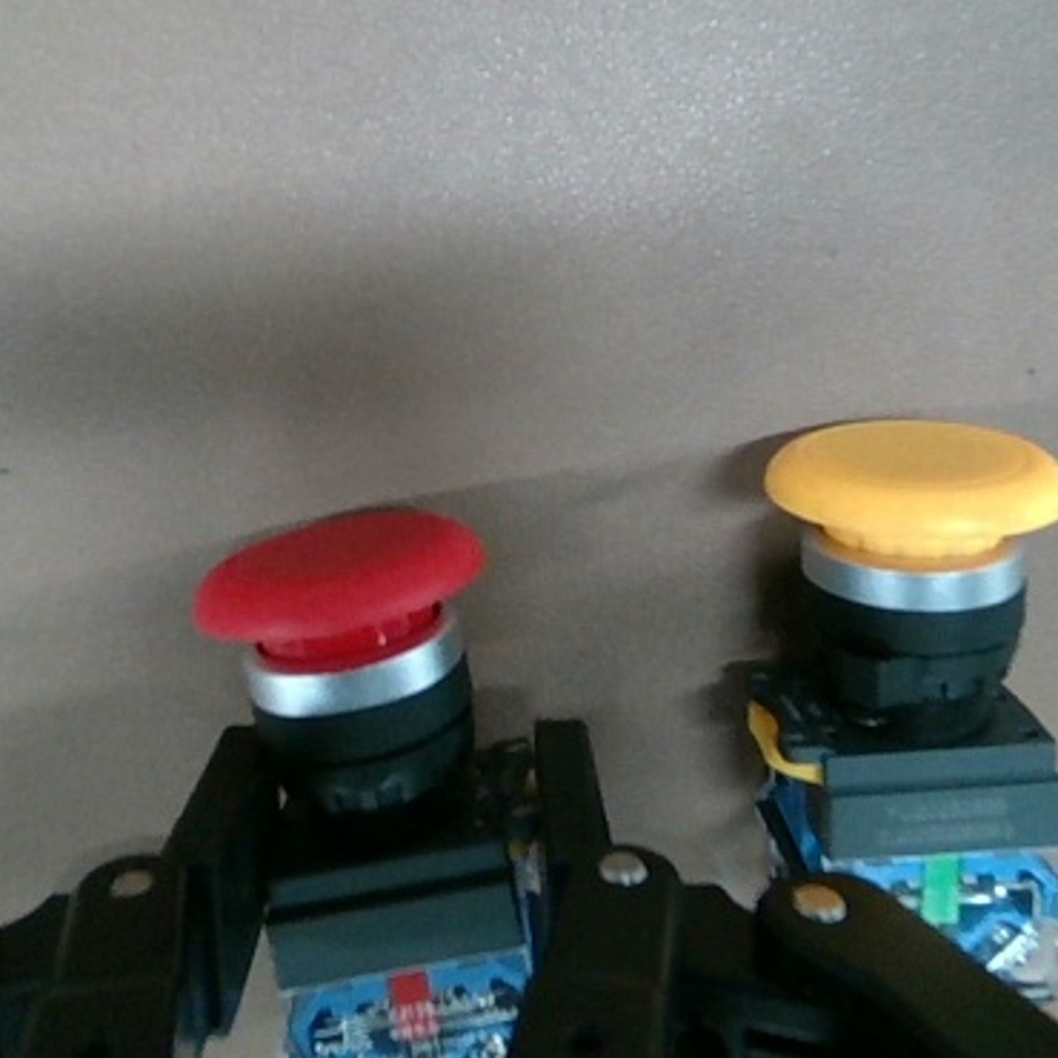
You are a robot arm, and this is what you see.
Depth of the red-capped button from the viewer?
0.141m.

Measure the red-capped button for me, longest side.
0.038m.

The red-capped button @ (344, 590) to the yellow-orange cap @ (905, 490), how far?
0.073m.

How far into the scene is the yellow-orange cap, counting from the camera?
0.143m.

